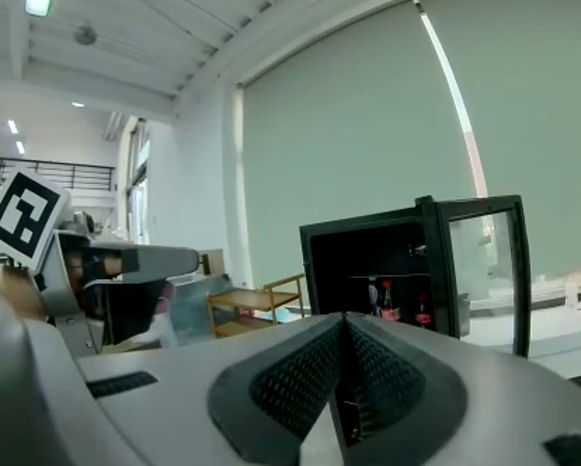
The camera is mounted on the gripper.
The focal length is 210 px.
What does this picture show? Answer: A robot gripper's view of a bright, high-ceilinged room with a small black fridge holding a few drinks, a wooden cart and another robot arm to the left.
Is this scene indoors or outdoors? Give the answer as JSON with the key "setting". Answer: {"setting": "indoors"}
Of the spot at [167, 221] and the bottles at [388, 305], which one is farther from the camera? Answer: spot at [167, 221]
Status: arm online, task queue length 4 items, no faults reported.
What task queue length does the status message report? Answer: 4 items
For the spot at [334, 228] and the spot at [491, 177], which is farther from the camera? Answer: spot at [491, 177]
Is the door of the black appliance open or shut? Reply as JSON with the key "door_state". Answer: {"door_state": "open"}
